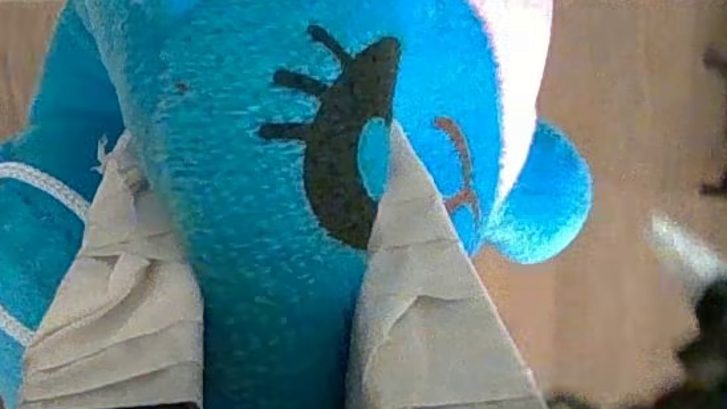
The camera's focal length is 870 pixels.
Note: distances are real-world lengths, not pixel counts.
Please compute the straight-line distance between the spot at <496, 16> and the spot at <464, 65>.

20 mm

How far apart are the spot at <461, 81> and the spot at <488, 101> in real space, point to point?

8 mm

distance camera the spot at <461, 81>

141 mm

Would you say the spot at <464, 65> sits under 60 mm away from the camera?

No

I want to know how far the spot at <488, 101> is from the camera.

147 mm

